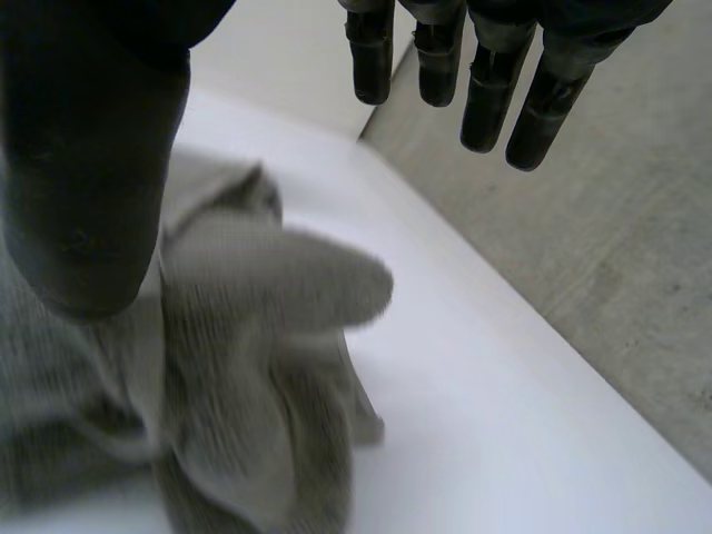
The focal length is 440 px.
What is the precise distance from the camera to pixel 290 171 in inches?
24.26

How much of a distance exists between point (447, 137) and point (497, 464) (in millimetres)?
632

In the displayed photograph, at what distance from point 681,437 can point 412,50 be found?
810mm

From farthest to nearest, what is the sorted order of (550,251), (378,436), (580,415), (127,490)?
(550,251) > (580,415) > (378,436) > (127,490)

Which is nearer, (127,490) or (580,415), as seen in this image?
(127,490)

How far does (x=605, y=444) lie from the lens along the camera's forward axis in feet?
1.547

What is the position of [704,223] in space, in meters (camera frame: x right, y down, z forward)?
(0.437, -0.050, 0.537)

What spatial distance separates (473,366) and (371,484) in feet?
0.697

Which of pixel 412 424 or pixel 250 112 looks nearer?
pixel 412 424

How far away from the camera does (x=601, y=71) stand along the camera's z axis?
2.083 feet

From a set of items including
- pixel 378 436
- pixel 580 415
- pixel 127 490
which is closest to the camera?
pixel 127 490

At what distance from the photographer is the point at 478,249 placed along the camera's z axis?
2.530 ft

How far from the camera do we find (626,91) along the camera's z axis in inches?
23.99

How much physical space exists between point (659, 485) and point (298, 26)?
0.841 metres

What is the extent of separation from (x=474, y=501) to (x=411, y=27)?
866 millimetres

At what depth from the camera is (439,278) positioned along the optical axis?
1.958ft

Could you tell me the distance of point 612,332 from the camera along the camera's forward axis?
0.606 m

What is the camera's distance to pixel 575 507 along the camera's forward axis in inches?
14.41

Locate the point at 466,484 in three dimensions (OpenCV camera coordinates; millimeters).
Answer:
(86, 166, 327)

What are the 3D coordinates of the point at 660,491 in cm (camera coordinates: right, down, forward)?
(32.1, 23.7, 45.2)

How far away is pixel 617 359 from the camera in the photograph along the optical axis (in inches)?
23.58

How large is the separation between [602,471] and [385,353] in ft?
0.830

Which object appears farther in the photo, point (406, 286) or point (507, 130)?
point (507, 130)
